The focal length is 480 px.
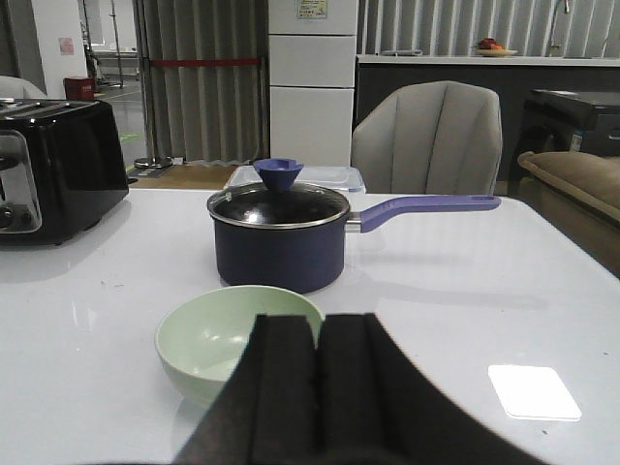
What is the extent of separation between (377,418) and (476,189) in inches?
59.55

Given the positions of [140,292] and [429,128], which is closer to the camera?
[140,292]

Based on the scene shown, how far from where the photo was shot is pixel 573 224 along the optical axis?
4.837 feet

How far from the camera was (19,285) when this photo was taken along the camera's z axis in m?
0.564

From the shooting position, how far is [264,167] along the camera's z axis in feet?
1.862

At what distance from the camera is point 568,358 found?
0.446 meters

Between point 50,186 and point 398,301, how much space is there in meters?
0.470

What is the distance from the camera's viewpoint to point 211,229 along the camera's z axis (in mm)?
740

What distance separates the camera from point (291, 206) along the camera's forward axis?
569 millimetres

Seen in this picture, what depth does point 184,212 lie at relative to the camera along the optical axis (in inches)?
31.83

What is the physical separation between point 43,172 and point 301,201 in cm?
34.0

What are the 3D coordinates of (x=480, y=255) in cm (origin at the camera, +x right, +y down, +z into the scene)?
(24.2, 4.7, 66.6)

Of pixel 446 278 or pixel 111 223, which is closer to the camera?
pixel 446 278

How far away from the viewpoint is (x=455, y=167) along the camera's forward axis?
1.614 m

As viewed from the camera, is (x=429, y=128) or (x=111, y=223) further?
(x=429, y=128)

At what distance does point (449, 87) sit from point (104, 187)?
4.241 ft

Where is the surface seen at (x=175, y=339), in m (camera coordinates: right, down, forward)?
(-0.114, 0.103, 0.418)
